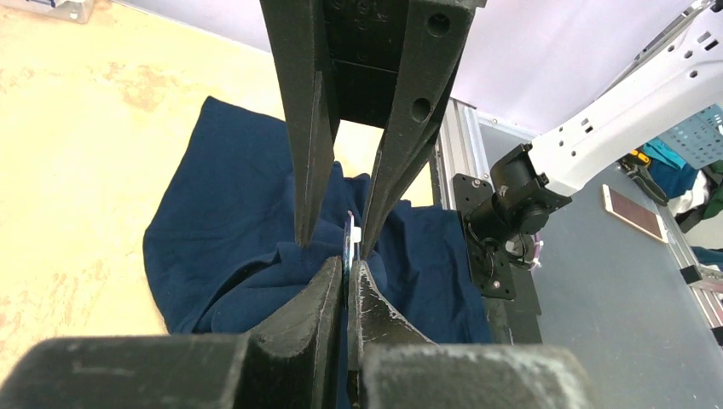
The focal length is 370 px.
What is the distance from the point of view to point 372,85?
0.163 metres

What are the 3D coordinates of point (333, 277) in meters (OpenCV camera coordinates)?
(-0.010, 0.023, 0.118)

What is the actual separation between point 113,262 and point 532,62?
2.228 ft

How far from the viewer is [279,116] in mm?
514

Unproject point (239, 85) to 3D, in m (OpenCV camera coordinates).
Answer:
(-0.179, -0.170, 0.517)

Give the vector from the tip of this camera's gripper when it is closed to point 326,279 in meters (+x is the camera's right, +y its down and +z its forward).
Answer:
(-0.005, -0.001, -0.033)

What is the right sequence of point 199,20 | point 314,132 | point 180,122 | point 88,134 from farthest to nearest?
point 199,20 → point 180,122 → point 88,134 → point 314,132

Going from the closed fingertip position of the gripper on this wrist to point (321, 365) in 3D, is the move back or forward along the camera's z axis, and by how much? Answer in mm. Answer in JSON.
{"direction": "back", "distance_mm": 83}

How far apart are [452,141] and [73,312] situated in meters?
0.558

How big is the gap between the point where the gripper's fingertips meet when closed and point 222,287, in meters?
0.243

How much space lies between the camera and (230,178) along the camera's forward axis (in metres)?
0.425

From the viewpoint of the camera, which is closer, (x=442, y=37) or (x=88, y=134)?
(x=442, y=37)

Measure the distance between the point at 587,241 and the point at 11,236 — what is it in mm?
759

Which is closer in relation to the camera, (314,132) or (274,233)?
(314,132)

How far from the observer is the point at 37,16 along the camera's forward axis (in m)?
0.448

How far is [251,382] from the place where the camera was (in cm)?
3.8

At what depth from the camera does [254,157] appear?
454mm

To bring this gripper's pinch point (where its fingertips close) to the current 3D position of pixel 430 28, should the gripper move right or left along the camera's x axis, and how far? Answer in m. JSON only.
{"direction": "right", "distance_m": 0.030}

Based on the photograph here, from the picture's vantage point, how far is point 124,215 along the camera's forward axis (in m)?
0.361

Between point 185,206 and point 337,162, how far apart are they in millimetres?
184

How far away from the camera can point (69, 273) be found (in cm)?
31.7

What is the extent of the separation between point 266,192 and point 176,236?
111mm

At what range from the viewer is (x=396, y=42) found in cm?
14.3

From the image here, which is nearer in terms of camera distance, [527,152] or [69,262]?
[69,262]

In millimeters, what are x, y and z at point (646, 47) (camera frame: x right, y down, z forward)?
(470, -266, 609)

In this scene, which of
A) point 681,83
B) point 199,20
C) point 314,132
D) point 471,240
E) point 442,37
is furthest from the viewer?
point 199,20

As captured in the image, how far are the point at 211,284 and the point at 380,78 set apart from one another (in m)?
0.280
